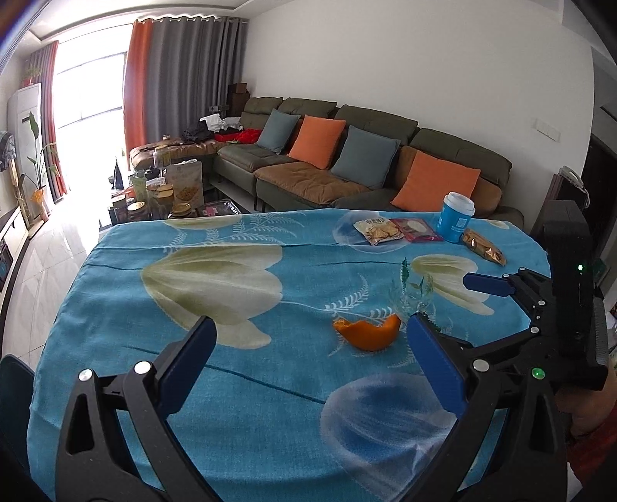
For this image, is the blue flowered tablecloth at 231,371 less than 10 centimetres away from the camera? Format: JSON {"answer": false}
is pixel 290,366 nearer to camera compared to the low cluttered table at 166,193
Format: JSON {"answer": true}
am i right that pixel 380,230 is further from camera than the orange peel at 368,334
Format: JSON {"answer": true}
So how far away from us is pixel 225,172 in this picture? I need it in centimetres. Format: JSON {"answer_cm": 200.8}
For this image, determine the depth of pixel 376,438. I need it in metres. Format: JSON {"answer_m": 0.122}
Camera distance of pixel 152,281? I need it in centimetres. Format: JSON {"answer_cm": 20.7}
